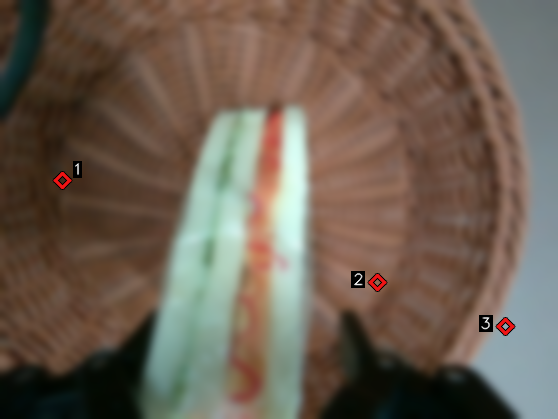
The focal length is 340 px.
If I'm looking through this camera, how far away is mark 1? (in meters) About 0.203 m
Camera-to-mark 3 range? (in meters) About 0.236 m
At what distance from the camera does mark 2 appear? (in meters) About 0.213 m
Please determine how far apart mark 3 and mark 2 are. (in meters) About 0.106 m
